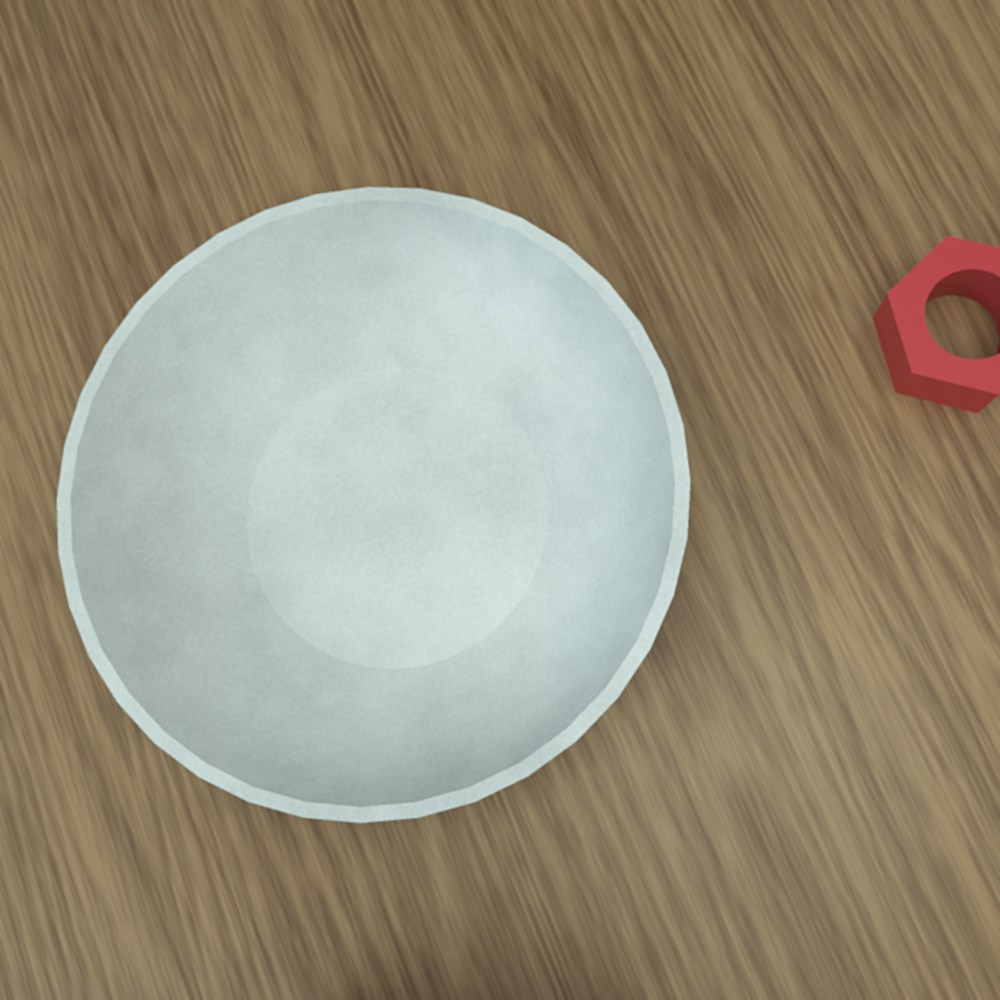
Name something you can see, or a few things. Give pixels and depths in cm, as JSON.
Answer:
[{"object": "bowl", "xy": [373, 504], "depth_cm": 27.9}]

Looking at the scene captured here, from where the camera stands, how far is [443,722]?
0.845ft

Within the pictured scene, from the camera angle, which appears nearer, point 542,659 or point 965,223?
point 542,659

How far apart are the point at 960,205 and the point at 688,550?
0.339 feet

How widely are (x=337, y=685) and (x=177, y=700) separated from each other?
36 mm

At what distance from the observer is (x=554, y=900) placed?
0.862 ft

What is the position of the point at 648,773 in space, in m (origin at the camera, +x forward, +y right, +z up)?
(0.265, 0.033, -0.061)

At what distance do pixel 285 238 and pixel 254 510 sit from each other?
0.209 feet

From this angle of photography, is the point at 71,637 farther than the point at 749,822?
Yes

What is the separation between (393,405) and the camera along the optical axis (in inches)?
11.11

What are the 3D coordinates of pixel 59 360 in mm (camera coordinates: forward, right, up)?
(298, -110, 35)

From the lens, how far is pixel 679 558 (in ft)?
0.776

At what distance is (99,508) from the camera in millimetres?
259

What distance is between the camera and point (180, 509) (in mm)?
274

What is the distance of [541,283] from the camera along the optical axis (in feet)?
0.850

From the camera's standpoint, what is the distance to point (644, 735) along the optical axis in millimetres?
267
